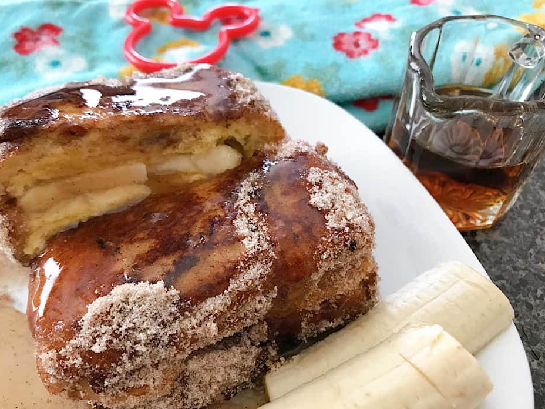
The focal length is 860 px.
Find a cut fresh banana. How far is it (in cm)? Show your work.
Location: (402, 308)
Edges: (265, 377), (498, 289)
Size in pixels = √((498 - 265)² + (377 - 289)²) = 249 px
Actual size ≈ 8.7 cm
Distance = focal length × actual size / size in pixels = 860 × 8.7 / 249 = 30.0 cm
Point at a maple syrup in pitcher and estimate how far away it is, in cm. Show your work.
Location: (463, 164)
Edges: (400, 121), (506, 210)
Size in pixels = √((506 - 400)² + (210 - 121)²) = 138 px
Actual size ≈ 5.9 cm
Distance = focal length × actual size / size in pixels = 860 × 5.9 / 138 = 36.8 cm
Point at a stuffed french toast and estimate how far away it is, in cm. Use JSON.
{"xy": [170, 236], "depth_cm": 28.3}
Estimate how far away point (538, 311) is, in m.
0.348
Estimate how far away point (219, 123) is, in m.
0.301
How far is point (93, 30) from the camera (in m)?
0.476
